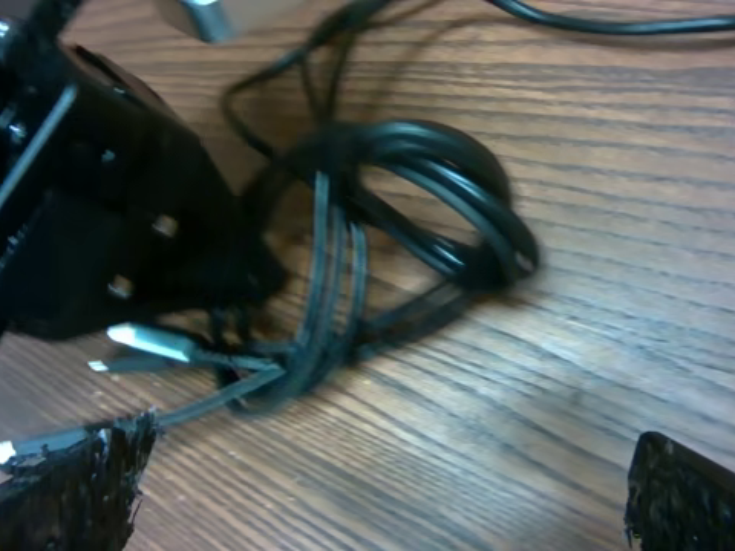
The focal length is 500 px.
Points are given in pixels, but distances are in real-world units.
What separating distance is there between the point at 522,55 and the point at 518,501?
0.161 metres

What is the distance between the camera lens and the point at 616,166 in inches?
6.54

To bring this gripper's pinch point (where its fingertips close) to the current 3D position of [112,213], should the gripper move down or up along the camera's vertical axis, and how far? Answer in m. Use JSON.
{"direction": "up", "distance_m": 0.048}

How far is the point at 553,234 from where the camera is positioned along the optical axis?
167mm

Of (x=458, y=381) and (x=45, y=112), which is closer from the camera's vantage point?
(x=45, y=112)

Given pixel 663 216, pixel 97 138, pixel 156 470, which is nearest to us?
pixel 97 138

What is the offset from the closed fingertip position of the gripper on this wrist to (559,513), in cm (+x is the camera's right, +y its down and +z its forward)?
(5.2, 3.6, 4.8)

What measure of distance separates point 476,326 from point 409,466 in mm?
51

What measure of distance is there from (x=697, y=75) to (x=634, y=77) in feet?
0.065

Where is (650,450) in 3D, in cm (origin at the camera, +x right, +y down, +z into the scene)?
(5.1, 3.2, 8.7)

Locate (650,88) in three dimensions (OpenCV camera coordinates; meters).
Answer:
(0.100, -0.066, 0.170)

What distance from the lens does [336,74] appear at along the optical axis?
8.65 inches

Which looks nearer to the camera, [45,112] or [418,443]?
[45,112]

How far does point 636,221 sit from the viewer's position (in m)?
0.159

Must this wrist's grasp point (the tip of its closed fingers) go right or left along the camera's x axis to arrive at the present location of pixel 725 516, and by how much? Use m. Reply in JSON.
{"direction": "right", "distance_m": 0.046}

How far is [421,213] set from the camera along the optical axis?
0.186 m

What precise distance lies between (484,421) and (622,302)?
0.190 feet

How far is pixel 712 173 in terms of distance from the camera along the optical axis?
0.507 feet

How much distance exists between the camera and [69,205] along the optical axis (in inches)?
4.24

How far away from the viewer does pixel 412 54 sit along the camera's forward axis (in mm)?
209

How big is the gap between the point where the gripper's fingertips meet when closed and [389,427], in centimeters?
7.5

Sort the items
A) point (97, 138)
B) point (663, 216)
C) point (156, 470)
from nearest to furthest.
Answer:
point (97, 138) < point (663, 216) < point (156, 470)

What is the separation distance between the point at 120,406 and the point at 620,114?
225 mm

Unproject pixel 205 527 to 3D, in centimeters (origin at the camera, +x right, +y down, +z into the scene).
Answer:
(-5.8, 9.1, 18.1)

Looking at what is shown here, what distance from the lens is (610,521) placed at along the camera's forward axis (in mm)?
138

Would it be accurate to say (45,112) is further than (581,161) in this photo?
No

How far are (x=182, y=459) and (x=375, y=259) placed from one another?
0.347 ft
